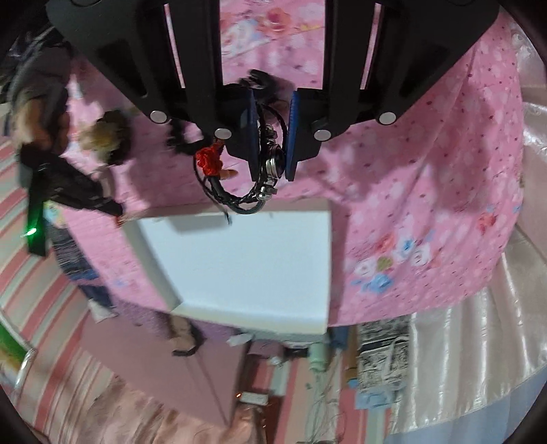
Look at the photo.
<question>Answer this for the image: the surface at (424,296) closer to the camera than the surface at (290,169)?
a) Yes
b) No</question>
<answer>b</answer>
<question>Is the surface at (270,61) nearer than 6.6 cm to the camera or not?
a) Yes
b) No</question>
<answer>b</answer>
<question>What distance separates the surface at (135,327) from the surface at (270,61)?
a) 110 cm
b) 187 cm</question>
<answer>b</answer>
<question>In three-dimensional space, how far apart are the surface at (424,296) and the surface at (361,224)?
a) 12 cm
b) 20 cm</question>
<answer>b</answer>
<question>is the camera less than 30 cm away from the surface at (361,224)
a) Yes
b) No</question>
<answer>a</answer>
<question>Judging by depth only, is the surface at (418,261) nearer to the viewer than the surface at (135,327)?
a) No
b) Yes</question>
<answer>b</answer>
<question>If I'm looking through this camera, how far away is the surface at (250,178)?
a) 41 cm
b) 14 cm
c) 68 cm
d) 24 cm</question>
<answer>d</answer>
